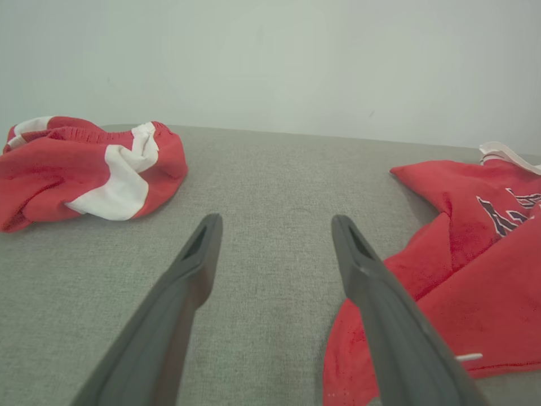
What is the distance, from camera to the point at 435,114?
2.087 feet

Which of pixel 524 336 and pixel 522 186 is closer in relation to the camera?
pixel 524 336

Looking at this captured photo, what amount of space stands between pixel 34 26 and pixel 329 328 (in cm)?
76.3

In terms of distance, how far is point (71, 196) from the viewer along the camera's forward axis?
218mm

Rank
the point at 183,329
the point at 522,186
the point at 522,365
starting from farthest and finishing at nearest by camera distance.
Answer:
the point at 522,186 > the point at 522,365 > the point at 183,329

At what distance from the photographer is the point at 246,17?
0.531 meters

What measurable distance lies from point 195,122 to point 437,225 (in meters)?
0.554

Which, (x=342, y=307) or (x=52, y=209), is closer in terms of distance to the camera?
(x=342, y=307)

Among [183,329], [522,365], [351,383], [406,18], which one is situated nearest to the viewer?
[183,329]

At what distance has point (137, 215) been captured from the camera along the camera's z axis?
0.235 meters

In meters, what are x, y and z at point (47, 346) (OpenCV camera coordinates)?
(-0.140, 0.090, 0.157)

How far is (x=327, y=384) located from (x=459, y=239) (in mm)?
170

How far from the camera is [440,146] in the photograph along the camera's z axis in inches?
18.51

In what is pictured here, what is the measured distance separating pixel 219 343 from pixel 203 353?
1.1 centimetres

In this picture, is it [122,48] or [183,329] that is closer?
[183,329]

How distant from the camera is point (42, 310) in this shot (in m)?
0.174

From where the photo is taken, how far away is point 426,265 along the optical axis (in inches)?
7.77

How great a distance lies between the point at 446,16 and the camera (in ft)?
1.758

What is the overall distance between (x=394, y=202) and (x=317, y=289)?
14.9 cm

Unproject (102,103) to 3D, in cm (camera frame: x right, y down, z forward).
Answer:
(-38.1, -22.7, 60.5)

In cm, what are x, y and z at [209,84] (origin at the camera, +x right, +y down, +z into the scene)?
(-13.4, -25.8, 59.3)

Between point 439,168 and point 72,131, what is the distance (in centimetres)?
40.6

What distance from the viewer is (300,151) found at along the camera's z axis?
38.5 centimetres
